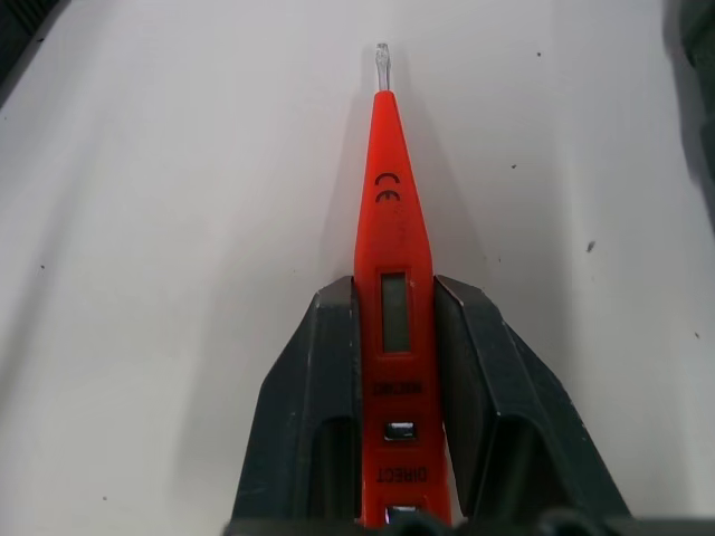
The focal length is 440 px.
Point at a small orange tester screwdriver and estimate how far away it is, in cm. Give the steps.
Location: (390, 280)
Endpoints: (393, 94), (405, 510)
Size in the image = √((405 - 393)² + (510 - 94)²) = 416 px
Actual size ≈ 9.0 cm
Depth = focal length × actual size / size in the image = 440 × 9.0 / 416 = 9.5 cm
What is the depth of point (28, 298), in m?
0.10
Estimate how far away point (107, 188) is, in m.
0.11
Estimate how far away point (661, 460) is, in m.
0.09
